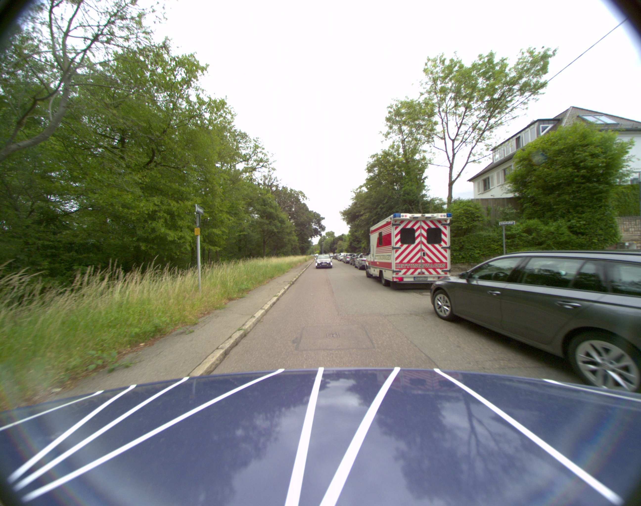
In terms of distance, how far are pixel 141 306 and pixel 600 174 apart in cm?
2015

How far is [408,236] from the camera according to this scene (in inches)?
467

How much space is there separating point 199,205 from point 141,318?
314 inches

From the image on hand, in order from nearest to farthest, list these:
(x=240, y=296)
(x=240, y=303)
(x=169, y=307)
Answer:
(x=169, y=307) → (x=240, y=303) → (x=240, y=296)

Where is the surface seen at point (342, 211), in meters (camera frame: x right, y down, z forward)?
(2.52, -5.31, 27.45)

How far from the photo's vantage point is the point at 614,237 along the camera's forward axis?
11.6 m

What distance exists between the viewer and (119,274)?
9.51 meters

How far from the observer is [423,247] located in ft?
27.3

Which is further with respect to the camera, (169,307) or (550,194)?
(550,194)

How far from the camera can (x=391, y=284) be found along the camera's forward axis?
8306mm

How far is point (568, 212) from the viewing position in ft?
41.5

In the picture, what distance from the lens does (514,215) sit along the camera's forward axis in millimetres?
14154

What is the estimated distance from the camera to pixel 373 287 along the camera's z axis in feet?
34.6

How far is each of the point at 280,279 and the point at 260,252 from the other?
16.7 metres

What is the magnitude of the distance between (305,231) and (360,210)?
4000cm

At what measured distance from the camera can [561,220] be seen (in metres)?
12.6

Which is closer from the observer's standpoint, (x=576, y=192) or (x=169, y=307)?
(x=169, y=307)

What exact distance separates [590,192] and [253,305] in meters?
17.4

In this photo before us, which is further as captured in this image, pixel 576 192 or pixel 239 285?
pixel 576 192

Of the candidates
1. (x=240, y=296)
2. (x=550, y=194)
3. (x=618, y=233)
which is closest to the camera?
(x=240, y=296)

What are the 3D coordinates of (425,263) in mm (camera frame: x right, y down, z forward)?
(3816, 274, 8287)

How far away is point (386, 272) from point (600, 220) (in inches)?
487

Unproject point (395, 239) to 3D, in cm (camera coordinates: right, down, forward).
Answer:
(271, -60, 830)
